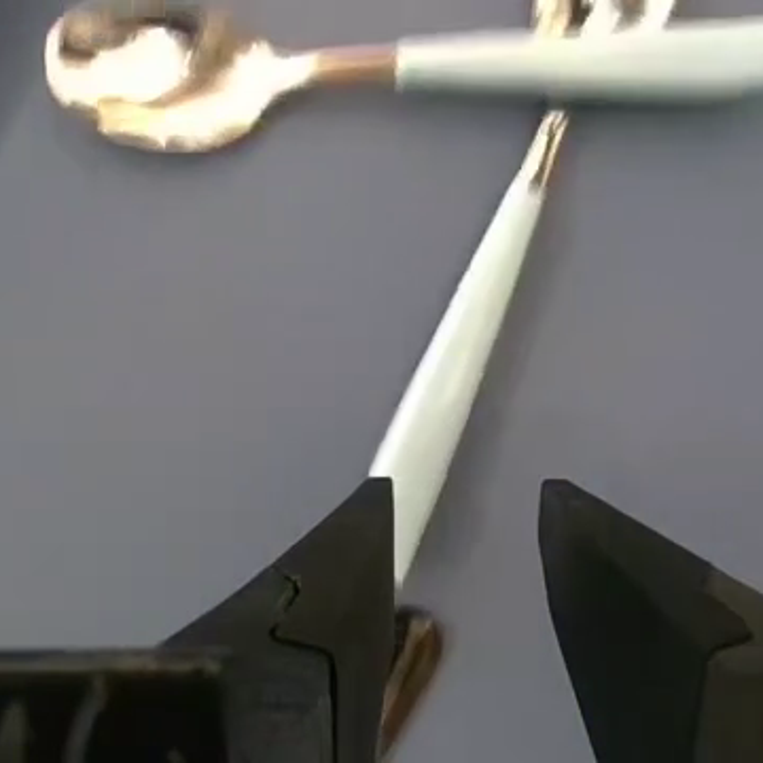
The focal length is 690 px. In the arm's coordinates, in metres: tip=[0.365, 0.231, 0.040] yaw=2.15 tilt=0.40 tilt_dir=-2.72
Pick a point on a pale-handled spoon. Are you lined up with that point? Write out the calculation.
Pale-handled spoon: at (454, 348)
Going straight down, the gripper lands at: (445, 486)
Offset right in the image ≈ 0.003 m
Offset up in the image ≈ 0.029 m
Image right, in the arm's axes = (cos(yaw), sin(yaw)) = (cos(2.15), sin(2.15)) = (-0.547, 0.837)
Image up, in the arm's axes = (-sin(yaw), cos(yaw)) = (-0.837, -0.547)
Move = offset right * image right + offset up * image up = 0.003 * (-0.547, 0.837) + 0.029 * (-0.837, -0.547) = (-0.026, -0.013) m
Goal = tip + move = (0.365, 0.231) + (-0.026, -0.013) = (0.339, 0.218) m
Distance to move = sqrt((-0.026)^2 + (-0.013)^2) = 0.029 m
Lined up (within 0.02 m)? 0.029 >= 0.02, so no
